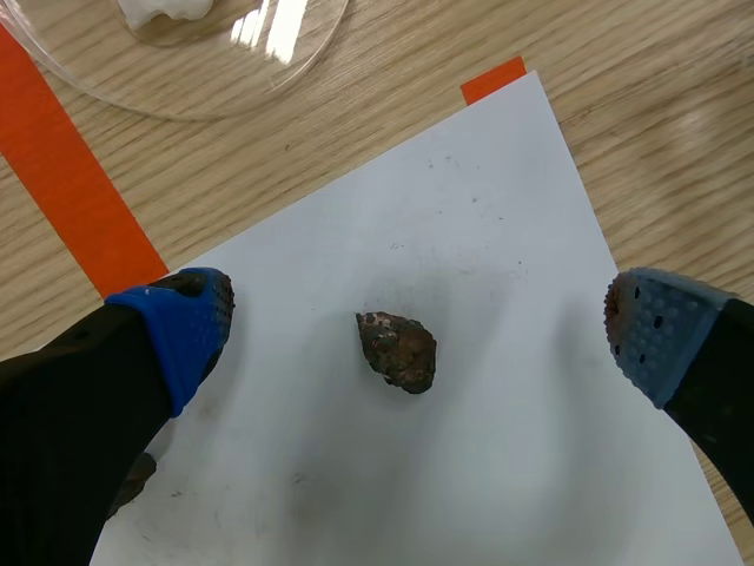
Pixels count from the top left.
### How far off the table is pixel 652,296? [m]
approx. 0.050m

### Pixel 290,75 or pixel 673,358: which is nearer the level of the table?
pixel 290,75

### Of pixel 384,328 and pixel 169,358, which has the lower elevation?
pixel 384,328

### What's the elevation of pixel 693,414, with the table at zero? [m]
approx. 0.062m

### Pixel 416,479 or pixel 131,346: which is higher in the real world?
pixel 131,346

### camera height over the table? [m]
approx. 0.135m

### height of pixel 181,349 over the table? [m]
approx. 0.044m

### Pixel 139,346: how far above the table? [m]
approx. 0.053m

